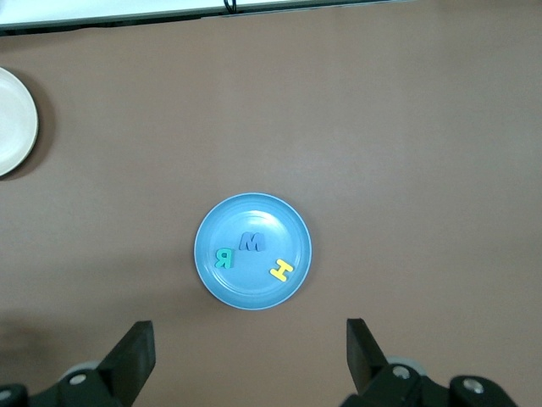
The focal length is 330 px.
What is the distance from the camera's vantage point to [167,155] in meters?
0.573

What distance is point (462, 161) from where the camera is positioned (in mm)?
587

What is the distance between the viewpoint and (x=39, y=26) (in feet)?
1.899

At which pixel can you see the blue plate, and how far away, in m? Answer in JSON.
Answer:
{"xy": [255, 288], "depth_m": 0.566}

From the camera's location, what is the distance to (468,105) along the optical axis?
0.588 metres

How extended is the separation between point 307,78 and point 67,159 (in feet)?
1.464

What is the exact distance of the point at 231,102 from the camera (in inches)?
22.74

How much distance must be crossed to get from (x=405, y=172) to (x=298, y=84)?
0.247 meters

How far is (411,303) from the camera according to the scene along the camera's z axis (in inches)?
22.95

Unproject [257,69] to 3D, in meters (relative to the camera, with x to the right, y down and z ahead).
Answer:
(-0.027, -0.239, 0.579)

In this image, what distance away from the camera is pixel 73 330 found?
565 mm

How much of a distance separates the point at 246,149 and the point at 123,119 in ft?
0.732

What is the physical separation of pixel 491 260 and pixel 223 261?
480 mm

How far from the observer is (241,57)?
57.9cm

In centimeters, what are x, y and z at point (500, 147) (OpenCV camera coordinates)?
(41.4, -10.5, 58.9)
